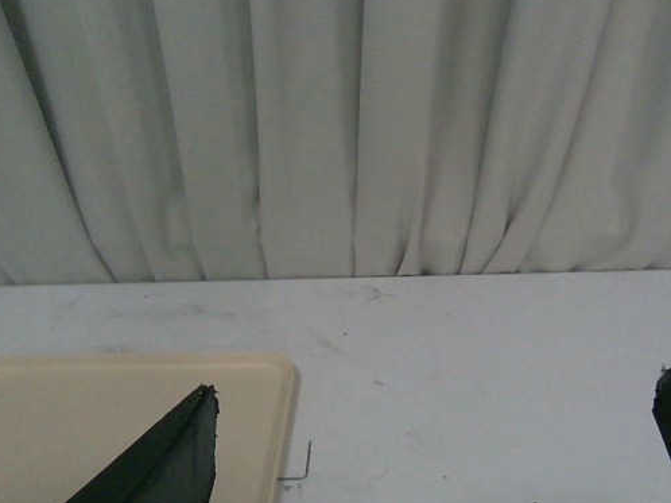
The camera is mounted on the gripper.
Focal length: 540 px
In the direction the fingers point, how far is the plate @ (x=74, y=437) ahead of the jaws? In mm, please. 219 millimetres.
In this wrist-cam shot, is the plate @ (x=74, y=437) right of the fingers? No.
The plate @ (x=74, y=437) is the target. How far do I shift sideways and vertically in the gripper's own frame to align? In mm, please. Left 243 millimetres; down 256 millimetres.
